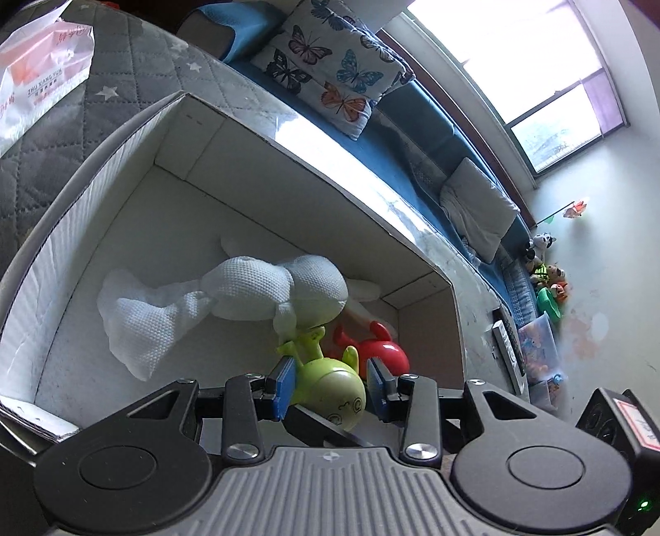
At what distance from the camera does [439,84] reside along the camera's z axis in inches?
69.95

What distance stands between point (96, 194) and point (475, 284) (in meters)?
0.598

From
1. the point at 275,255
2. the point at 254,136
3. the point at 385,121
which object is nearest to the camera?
the point at 254,136

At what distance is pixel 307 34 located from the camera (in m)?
0.986

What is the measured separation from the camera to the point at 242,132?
0.542 ft

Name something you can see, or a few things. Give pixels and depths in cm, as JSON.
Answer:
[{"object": "butterfly cushion", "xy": [330, 70], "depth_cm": 108.9}, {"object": "white plush rabbit", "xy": [248, 289], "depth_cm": 14.7}, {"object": "white cardboard box", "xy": [275, 185], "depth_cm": 20.0}]

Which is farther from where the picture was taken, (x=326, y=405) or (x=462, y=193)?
(x=462, y=193)

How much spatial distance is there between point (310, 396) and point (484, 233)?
6.424 feet

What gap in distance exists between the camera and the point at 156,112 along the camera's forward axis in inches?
4.71

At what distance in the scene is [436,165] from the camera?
1.686m

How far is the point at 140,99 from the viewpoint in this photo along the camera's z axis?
19.7 cm

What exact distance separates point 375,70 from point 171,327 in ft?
4.713

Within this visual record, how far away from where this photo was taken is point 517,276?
200.6 cm

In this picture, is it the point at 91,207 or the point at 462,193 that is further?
the point at 462,193

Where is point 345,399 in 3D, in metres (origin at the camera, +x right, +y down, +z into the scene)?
(0.006, 0.053, 0.141)

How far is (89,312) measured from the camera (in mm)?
123

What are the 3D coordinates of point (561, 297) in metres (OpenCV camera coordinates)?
(1.693, 0.055, 1.806)

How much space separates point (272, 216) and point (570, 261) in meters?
2.522
